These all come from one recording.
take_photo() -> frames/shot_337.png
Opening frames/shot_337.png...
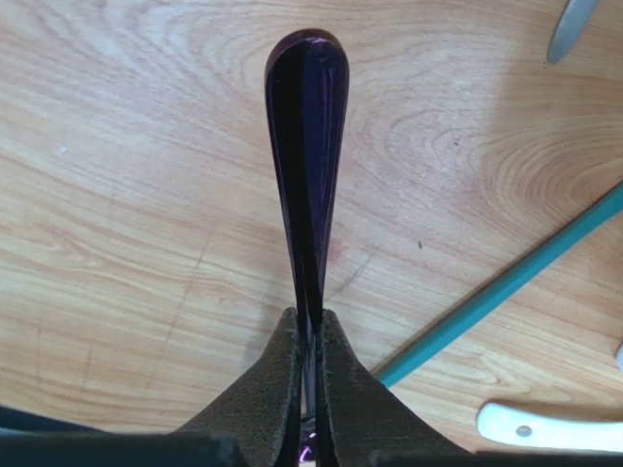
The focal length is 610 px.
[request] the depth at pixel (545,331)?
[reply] around 0.248 meters
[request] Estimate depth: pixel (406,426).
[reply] around 0.081 meters
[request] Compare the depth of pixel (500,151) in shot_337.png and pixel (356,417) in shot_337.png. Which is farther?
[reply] pixel (500,151) in shot_337.png
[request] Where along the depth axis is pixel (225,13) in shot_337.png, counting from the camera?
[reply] around 0.189 meters
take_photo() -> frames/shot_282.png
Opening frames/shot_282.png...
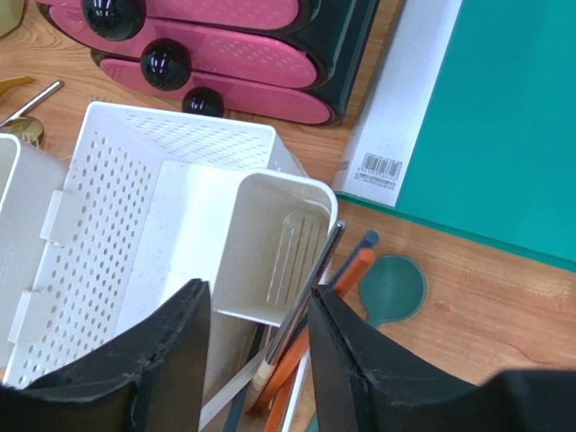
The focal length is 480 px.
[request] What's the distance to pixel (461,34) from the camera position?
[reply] around 0.338 meters
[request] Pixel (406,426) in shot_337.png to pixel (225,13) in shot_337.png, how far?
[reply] around 0.148 meters
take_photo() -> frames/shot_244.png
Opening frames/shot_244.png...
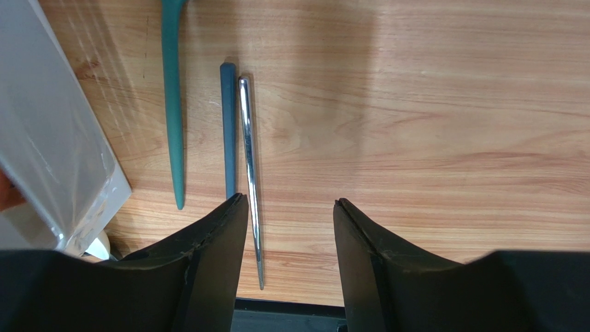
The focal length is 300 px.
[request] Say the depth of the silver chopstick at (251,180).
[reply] around 0.191 meters
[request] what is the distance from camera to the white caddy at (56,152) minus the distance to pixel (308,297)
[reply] around -0.155 meters
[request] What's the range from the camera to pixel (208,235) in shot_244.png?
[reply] around 0.092 meters
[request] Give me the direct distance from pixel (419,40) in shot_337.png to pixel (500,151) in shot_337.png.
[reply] around 0.049 meters
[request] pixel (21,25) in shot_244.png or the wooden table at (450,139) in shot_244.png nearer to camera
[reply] pixel (21,25) in shot_244.png
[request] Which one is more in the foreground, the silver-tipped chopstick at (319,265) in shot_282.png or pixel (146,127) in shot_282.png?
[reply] the silver-tipped chopstick at (319,265) in shot_282.png
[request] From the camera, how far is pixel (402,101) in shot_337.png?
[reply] around 0.204 meters
